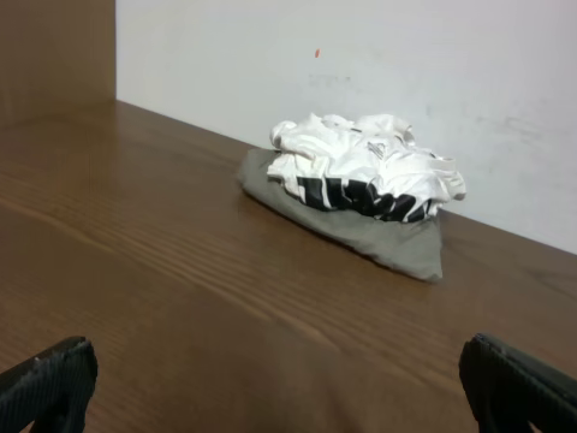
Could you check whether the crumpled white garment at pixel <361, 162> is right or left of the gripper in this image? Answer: Right
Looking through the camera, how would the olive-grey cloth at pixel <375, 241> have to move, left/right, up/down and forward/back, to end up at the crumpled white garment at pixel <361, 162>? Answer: Left 1.4 cm, up 8.7 cm, forward 1.0 cm
